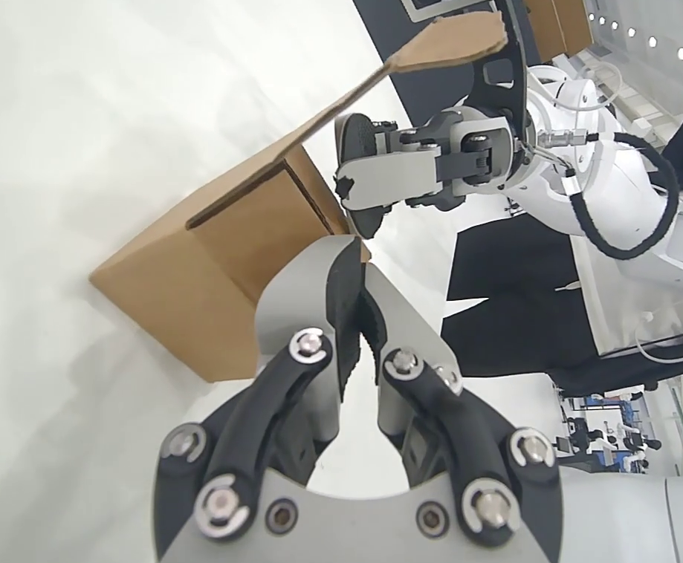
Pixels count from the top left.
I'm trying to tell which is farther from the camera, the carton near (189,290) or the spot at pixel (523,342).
spot at pixel (523,342)

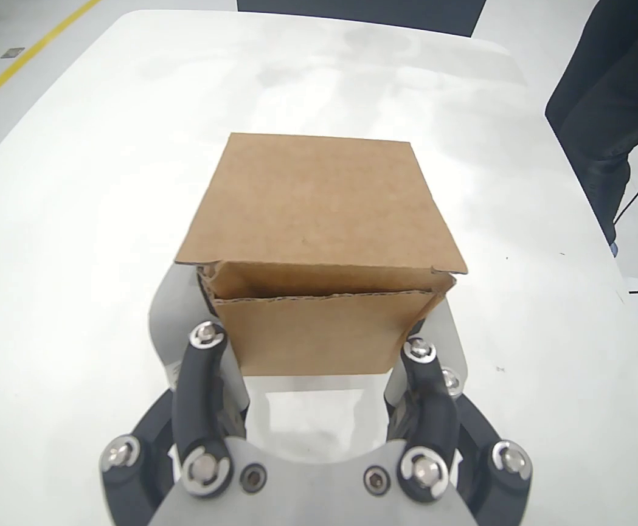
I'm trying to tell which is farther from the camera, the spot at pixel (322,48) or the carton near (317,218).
spot at pixel (322,48)

